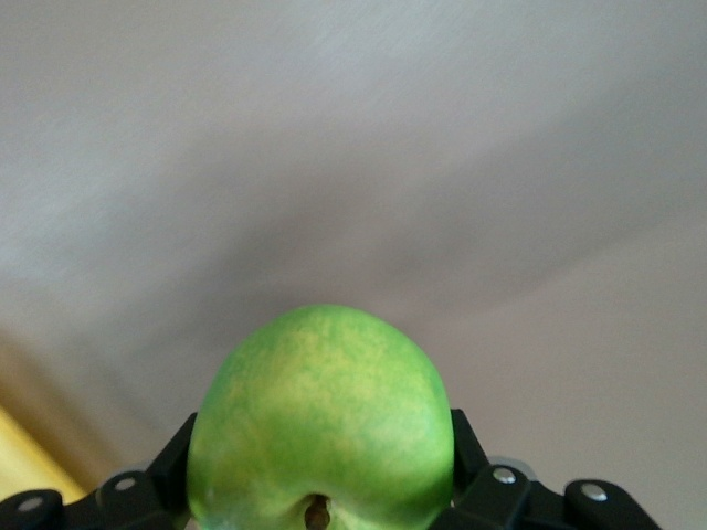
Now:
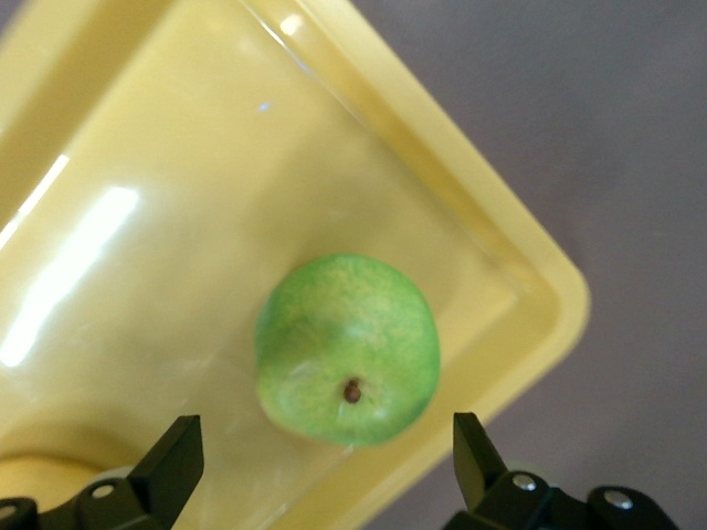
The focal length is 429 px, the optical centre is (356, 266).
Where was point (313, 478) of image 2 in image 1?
out of view
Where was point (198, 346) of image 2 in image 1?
out of view
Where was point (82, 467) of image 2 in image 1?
out of view
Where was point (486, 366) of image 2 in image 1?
out of view
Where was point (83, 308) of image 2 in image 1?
out of view
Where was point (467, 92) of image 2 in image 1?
[117, 455]
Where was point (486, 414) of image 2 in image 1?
out of view
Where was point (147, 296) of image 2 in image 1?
out of view
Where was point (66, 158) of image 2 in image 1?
out of view
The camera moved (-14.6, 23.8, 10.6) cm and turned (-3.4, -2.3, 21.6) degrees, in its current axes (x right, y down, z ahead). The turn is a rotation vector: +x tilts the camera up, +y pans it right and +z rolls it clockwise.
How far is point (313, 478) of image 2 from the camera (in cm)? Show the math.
In image 1: out of view, so can't triangulate
Depth ≈ 27.5 cm
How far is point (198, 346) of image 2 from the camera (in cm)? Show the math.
In image 1: out of view, so can't triangulate
Depth ≈ 22.2 cm
